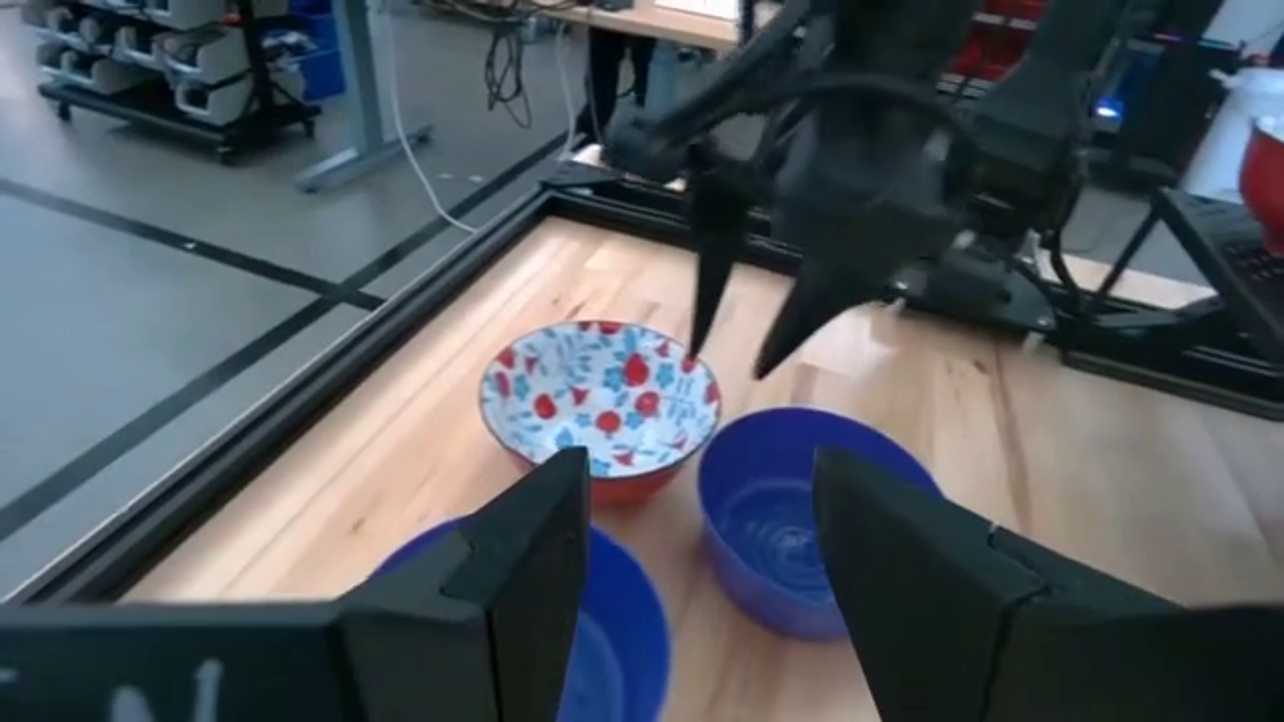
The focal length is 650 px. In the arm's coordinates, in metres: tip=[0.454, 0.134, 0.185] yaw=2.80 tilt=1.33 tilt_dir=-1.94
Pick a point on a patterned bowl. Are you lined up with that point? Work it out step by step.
Patterned bowl: at (594, 384)
Where the gripper would land, going straight down: below the image
Error right in the image: about -0.028 m
Error up in the image: about 0.230 m
Image right, in the arm's axes = (cos(yaw), sin(yaw)) = (cos(2.80), sin(2.80)) = (-0.942, 0.335)
Image up, in the arm's axes = (-sin(yaw), cos(yaw)) = (-0.335, -0.942)
Move = error right * image right + error up * image up = -0.028 * (-0.942, 0.335) + 0.230 * (-0.335, -0.942) = (-0.051, -0.226) m
Goal = tip + move = (0.454, 0.134) + (-0.051, -0.226) = (0.403, -0.092) m
Distance to move = sqrt((-0.051)^2 + (-0.226)^2) = 0.232 m
Lined up (within 0.02 m)? 0.232 >= 0.02, so no
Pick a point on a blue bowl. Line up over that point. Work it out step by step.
Blue bowl: at (759, 454)
Where the gripper would land, going straight down: below the image
Error right in the image: about 0.065 m
Error up in the image: about 0.185 m
Image right, in the arm's axes = (cos(yaw), sin(yaw)) = (cos(2.80), sin(2.80)) = (-0.942, 0.335)
Image up, in the arm's axes = (-sin(yaw), cos(yaw)) = (-0.335, -0.942)
Move = error right * image right + error up * image up = 0.065 * (-0.942, 0.335) + 0.185 * (-0.335, -0.942) = (-0.123, -0.152) m
Goal = tip + move = (0.454, 0.134) + (-0.123, -0.152) = (0.331, -0.018) m
Distance to move = sqrt((-0.123)^2 + (-0.152)^2) = 0.196 m
Lined up to begin with (within 0.02 m)? 0.196 >= 0.02, so no
